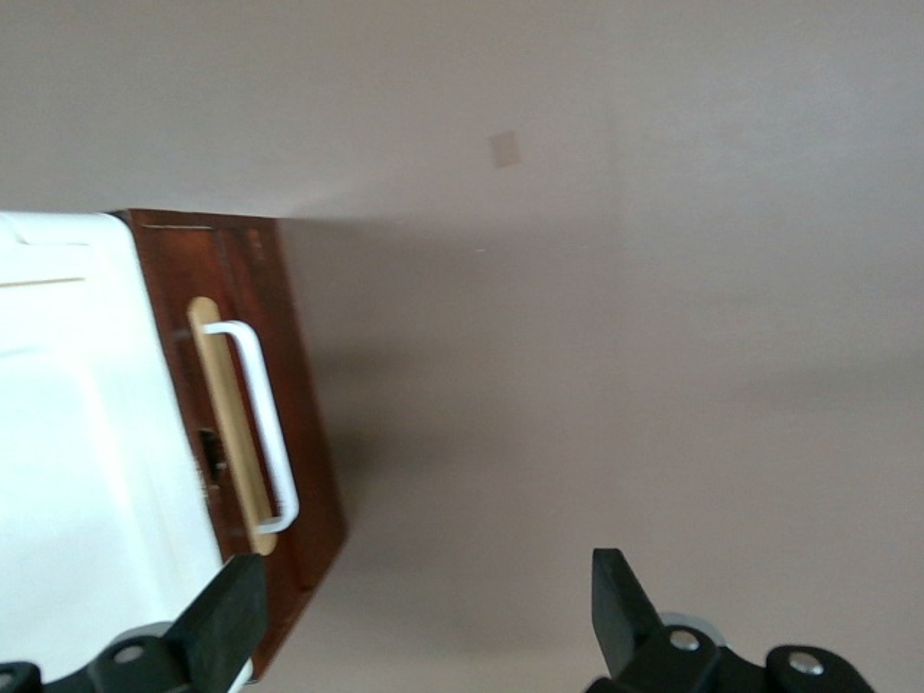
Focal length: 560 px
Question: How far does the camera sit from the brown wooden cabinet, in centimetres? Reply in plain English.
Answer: About 46.4 cm.

